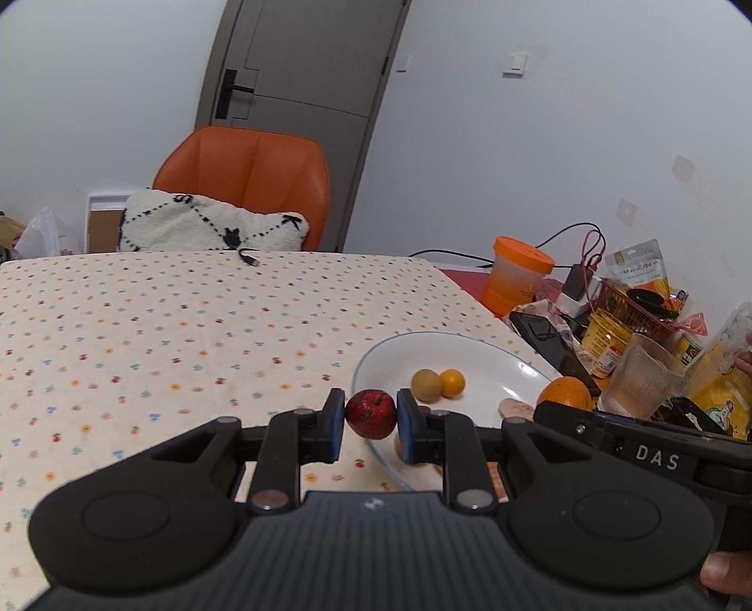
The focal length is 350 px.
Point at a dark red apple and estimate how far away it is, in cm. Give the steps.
Pixel: (371, 413)
Edges: (370, 389), (370, 439)
Size in pixels = 439 - 389 = 50 px
Physical size ≈ 2.1 cm
Distance from the camera = focal length · physical size / size in pixels = 350 · 2.1 / 50 = 14.7 cm
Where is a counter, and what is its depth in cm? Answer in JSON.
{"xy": [164, 338], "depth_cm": 27.9}
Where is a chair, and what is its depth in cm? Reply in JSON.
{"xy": [249, 178], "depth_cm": 85.3}
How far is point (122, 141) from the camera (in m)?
1.109
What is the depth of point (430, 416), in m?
0.109
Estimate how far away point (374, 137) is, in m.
1.659
